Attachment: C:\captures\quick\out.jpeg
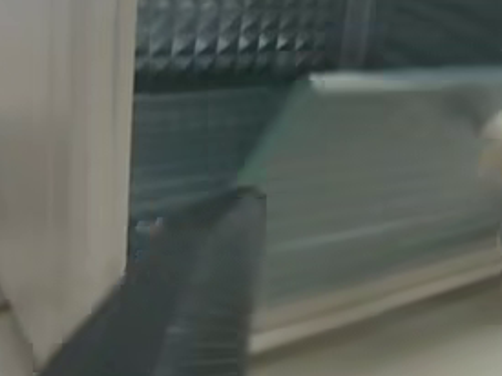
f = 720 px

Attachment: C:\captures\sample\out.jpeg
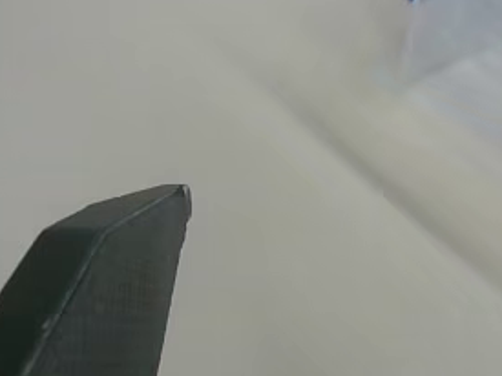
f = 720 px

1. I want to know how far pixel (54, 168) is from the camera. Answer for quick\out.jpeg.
21.1 centimeters
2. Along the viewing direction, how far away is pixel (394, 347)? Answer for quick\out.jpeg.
30.4 centimeters
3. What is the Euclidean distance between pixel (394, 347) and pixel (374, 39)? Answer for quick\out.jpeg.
20.8 centimeters
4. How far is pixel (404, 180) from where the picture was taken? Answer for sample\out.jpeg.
21.7 centimeters
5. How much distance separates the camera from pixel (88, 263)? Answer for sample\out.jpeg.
7.4 centimeters
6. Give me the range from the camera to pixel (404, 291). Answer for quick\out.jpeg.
28.0 centimeters
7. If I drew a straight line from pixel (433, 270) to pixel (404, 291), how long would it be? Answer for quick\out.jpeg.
1.4 centimeters
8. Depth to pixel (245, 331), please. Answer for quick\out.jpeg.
8.6 centimeters
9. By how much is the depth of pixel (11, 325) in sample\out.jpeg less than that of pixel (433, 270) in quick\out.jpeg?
21.2 centimeters
